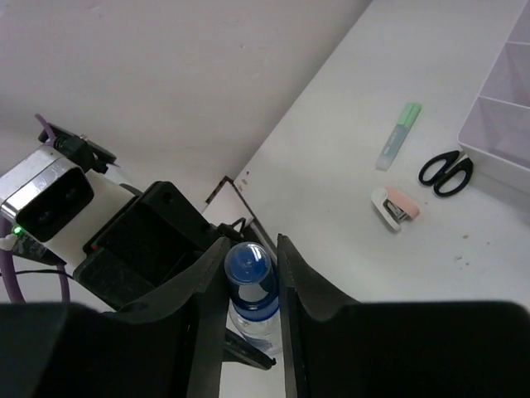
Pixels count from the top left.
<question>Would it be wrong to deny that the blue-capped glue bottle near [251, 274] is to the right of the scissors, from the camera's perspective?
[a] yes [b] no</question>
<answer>[b] no</answer>
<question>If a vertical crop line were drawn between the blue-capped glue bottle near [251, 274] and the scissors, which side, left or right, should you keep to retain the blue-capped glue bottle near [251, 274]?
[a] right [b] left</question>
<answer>[b] left</answer>
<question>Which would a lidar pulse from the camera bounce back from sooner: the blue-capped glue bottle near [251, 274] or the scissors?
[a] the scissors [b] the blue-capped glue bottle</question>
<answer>[b] the blue-capped glue bottle</answer>
